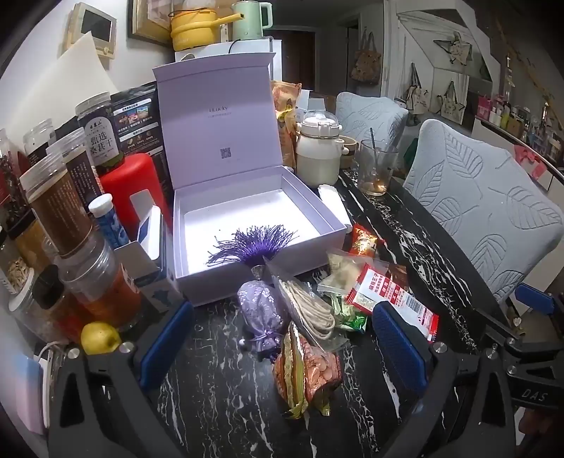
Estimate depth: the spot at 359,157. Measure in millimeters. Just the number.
427

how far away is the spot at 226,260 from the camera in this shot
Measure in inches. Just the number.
9.4

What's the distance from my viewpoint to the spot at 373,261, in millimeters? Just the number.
272

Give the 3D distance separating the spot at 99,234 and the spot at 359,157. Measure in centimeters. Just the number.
48.3

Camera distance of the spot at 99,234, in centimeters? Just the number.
18.8

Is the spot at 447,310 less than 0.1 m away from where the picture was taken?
nope

